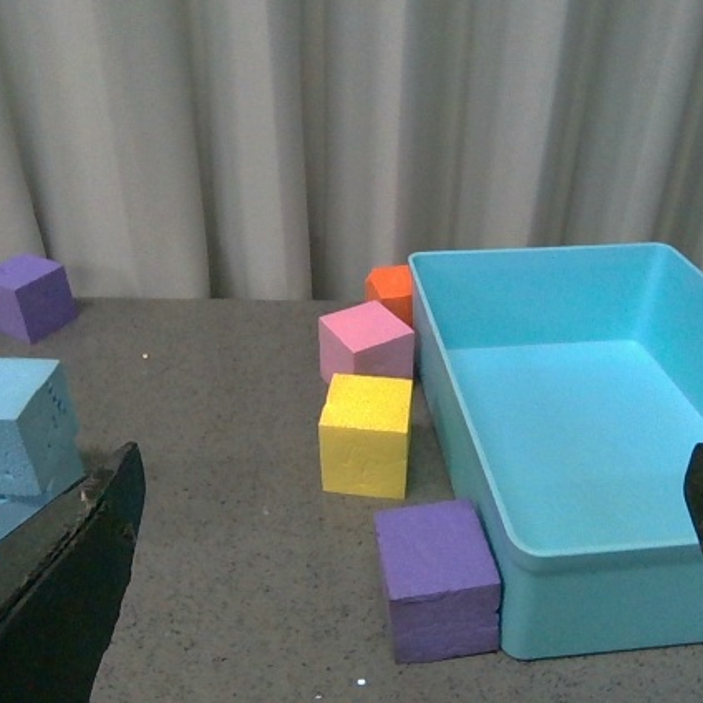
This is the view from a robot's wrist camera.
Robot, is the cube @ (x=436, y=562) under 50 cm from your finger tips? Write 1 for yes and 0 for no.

1

